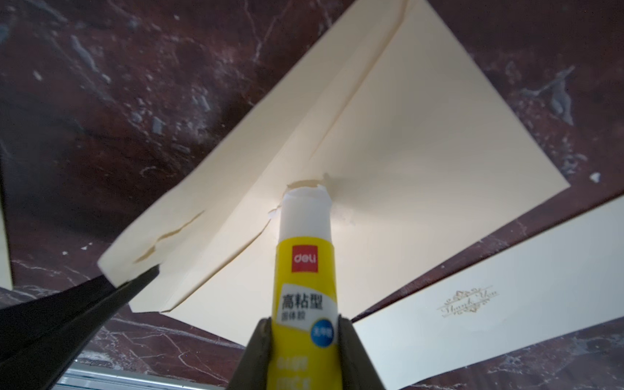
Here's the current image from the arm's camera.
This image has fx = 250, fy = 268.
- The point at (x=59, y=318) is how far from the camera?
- 88 millimeters.
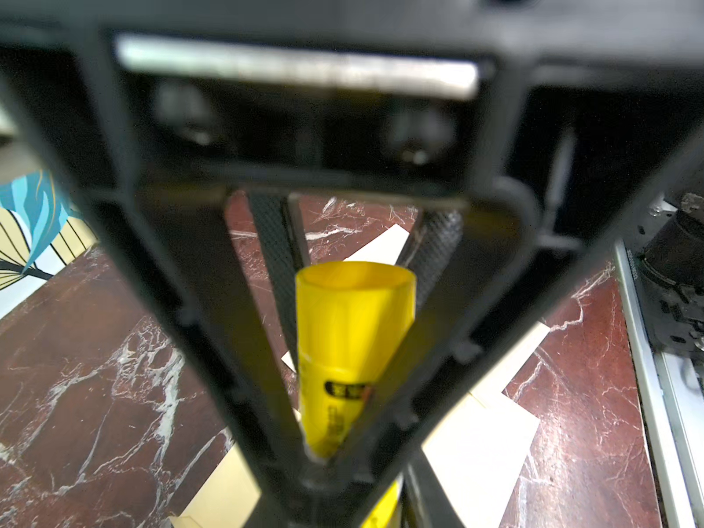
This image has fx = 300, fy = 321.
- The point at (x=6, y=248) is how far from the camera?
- 400 millimeters.
